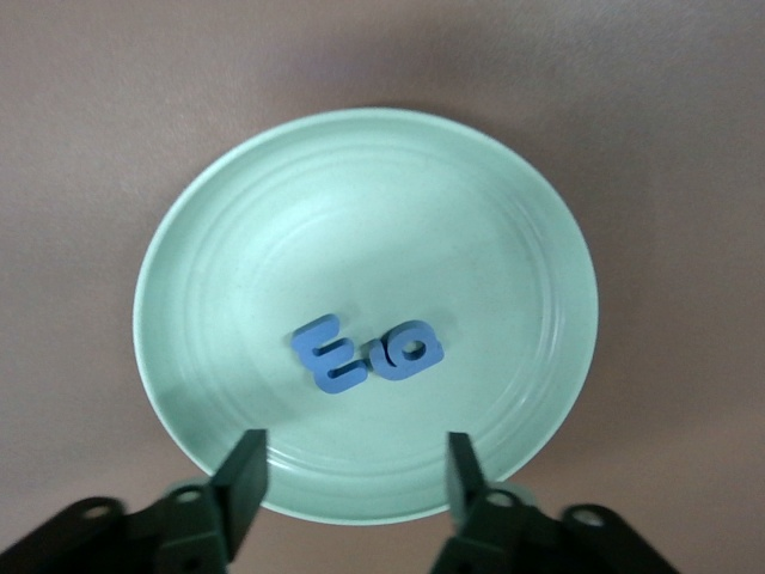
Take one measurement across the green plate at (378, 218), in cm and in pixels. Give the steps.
True size ~ 19.5 cm
Edge pixels: (160, 419), (568, 211)
Apparent size = sqrt((568 - 160)**2 + (419 - 211)**2) = 458 px
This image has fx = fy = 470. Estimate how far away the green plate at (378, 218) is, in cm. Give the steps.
Depth = focal length * true size / apparent size = 470 * 19.5 / 458 = 20.0 cm
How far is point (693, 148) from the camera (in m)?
0.208
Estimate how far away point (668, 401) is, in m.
0.259
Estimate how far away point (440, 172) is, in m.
0.193
